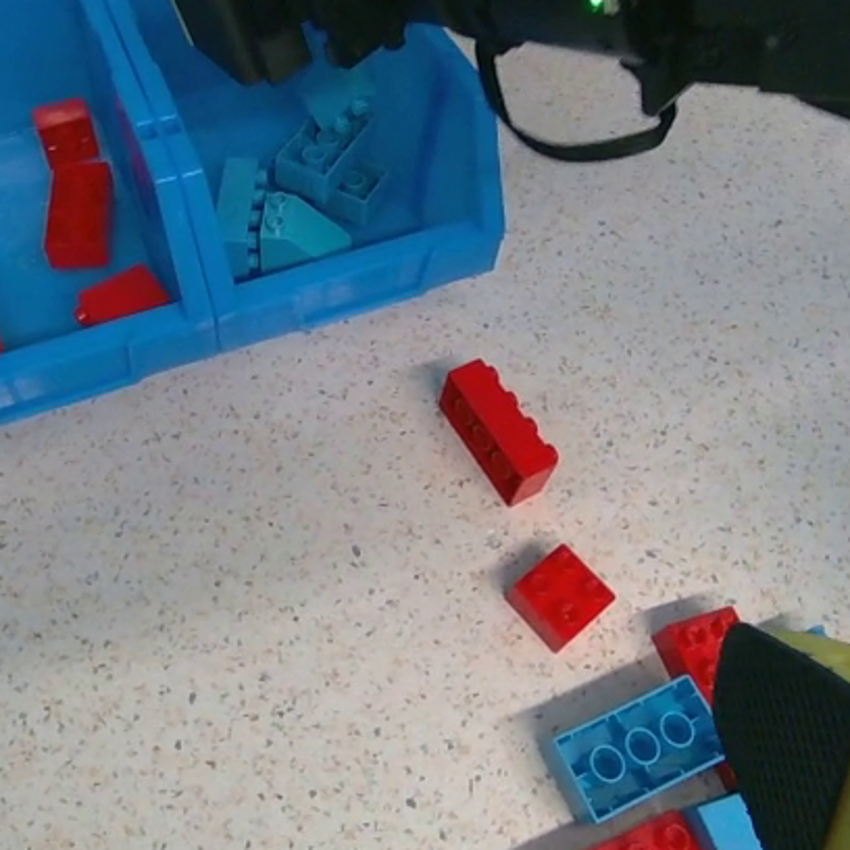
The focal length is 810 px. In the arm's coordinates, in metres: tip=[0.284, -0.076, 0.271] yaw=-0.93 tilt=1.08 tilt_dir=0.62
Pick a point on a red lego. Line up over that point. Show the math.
Red lego: pixel (484, 413)
Going straight down, the gripper lands at: (300, 848)
Gap right in the image ≈ 0.082 m
Gap up in the image ≈ 0.175 m
Image right, in the arm's axes = (cos(yaw), sin(yaw)) = (cos(-0.93), sin(-0.93)) = (0.598, -0.802)
Image up, in the arm's axes = (-sin(yaw), cos(yaw)) = (0.802, 0.598)
Move = gap right · image right + gap up · image up = 0.082 · (0.598, -0.802) + 0.175 · (0.802, 0.598) = (0.189, 0.039) m
Target = tip + move = (0.284, -0.076) + (0.189, 0.039) = (0.473, -0.037) m
Length of the move = √(0.189² + 0.039²) = 0.193 m
Lined up before moving (within 0.02 m)? 0.193 ≥ 0.02, so no
